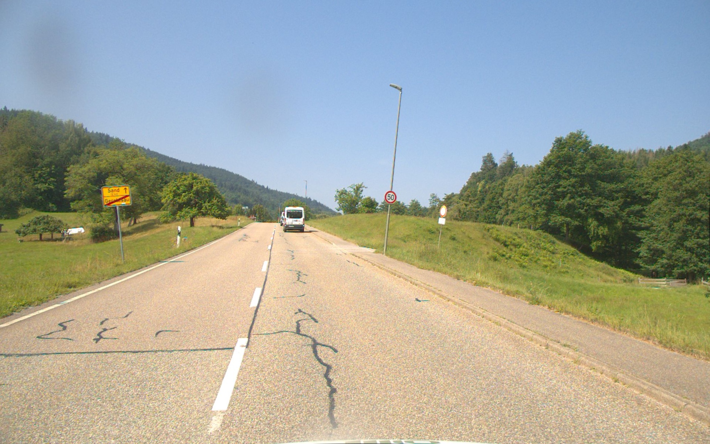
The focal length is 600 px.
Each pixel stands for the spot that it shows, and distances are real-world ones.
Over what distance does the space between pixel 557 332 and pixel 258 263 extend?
13.9 meters

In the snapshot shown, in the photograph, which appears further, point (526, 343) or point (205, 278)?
point (205, 278)

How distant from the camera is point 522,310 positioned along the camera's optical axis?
10.2 m

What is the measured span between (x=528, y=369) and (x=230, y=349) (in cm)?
344

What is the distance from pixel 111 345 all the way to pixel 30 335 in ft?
4.91

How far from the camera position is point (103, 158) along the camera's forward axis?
261ft

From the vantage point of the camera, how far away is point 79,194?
75.9m

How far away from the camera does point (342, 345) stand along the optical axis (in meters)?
7.38

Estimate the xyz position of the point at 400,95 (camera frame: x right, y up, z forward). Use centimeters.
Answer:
(188, 559, 2840)

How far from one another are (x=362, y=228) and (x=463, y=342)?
4722 cm

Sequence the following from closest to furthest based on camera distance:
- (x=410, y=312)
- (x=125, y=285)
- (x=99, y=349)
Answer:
(x=99, y=349) → (x=410, y=312) → (x=125, y=285)

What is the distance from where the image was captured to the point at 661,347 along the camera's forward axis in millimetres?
7510

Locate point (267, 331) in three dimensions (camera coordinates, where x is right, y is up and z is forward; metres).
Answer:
(-1.31, -1.51, 8.41)

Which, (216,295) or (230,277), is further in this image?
(230,277)

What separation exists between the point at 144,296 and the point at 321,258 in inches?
493

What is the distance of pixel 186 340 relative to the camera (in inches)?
306

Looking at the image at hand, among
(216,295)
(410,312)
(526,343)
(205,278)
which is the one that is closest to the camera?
(526,343)

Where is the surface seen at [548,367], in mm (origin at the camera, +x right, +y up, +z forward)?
(2001, -1516, 6367)

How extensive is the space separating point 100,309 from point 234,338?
3.93 meters

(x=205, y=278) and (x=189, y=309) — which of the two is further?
(x=205, y=278)

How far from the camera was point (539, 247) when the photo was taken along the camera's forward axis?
78737 mm

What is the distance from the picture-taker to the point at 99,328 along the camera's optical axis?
8.56 m

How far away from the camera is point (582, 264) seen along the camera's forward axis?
258 feet
